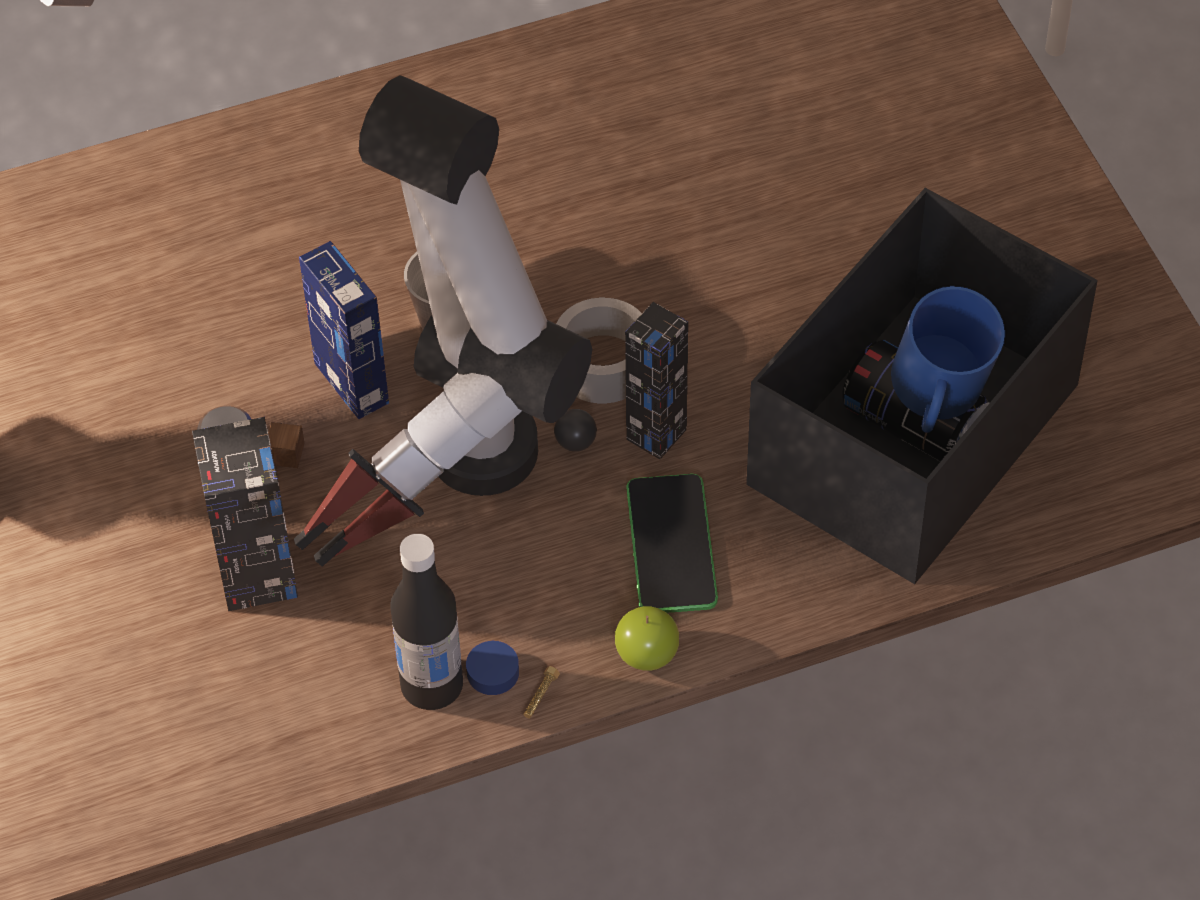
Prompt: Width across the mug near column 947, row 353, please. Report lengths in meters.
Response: 0.09

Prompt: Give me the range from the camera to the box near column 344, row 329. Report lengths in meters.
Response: 3.00

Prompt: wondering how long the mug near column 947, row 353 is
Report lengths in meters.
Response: 0.13

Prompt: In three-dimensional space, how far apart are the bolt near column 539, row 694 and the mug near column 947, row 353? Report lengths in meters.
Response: 0.53

